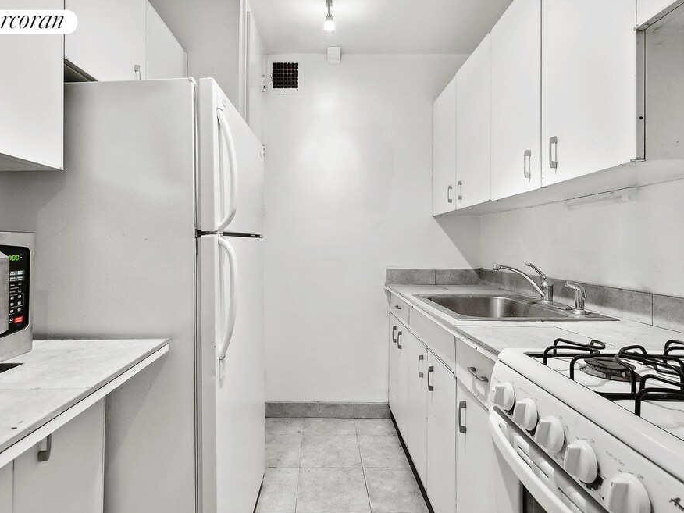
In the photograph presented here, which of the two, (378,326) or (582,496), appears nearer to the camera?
(582,496)

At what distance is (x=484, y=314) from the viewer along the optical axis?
7.41 ft

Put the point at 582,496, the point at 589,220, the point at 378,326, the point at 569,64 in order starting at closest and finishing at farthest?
1. the point at 582,496
2. the point at 569,64
3. the point at 589,220
4. the point at 378,326

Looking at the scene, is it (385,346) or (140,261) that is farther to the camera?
(385,346)

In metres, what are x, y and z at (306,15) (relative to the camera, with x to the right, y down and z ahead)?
(-0.21, -1.44, 2.30)

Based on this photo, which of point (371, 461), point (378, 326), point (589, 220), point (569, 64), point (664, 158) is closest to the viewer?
point (664, 158)

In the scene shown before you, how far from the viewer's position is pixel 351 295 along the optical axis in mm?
2851

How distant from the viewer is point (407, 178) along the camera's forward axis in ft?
9.30

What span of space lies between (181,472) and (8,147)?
1.05 metres

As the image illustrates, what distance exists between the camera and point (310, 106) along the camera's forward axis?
9.21 feet

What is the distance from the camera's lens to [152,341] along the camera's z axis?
3.97 ft

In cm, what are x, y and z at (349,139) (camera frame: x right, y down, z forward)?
(5, -86, 282)

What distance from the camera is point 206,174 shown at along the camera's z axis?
1.24m

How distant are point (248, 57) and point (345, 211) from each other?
3.85 ft

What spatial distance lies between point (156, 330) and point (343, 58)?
2374mm

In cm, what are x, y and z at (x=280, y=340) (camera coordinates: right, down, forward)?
(-45, 62, 284)

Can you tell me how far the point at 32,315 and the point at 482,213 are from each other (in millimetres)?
2491

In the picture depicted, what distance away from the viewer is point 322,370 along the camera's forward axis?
2851mm

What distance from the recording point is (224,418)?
1.32m

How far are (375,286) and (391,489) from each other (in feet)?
4.26

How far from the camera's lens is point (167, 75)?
1.79 meters

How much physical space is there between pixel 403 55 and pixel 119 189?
7.63 feet

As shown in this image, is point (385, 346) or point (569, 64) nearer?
point (569, 64)
